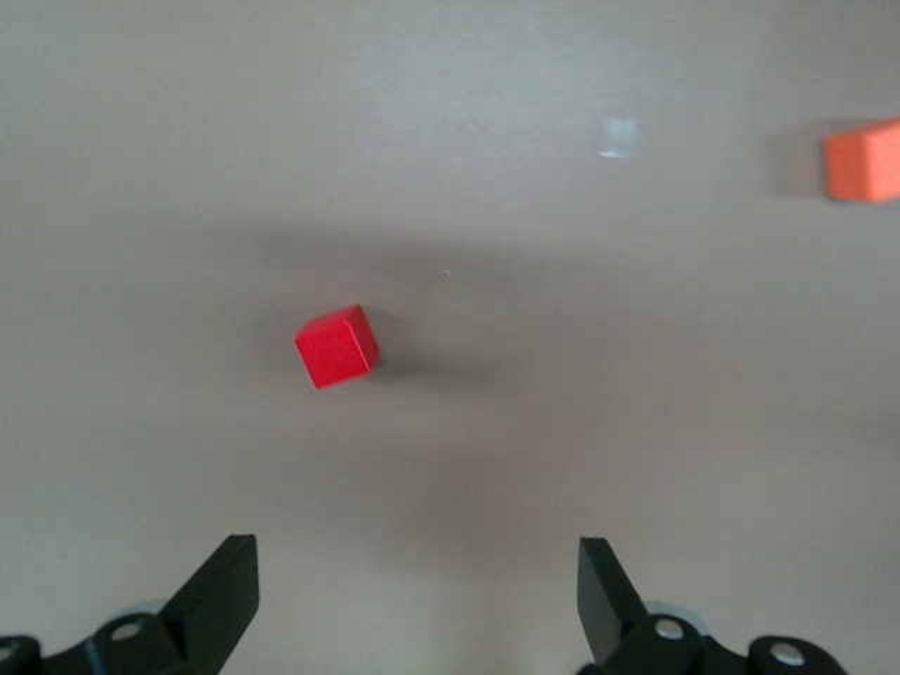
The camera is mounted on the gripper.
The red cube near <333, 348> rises five centimetres from the tabletop.
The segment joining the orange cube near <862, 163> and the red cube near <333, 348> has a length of forty-two centimetres.
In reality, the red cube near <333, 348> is six centimetres wide.
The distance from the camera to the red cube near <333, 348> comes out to forty-three centimetres.
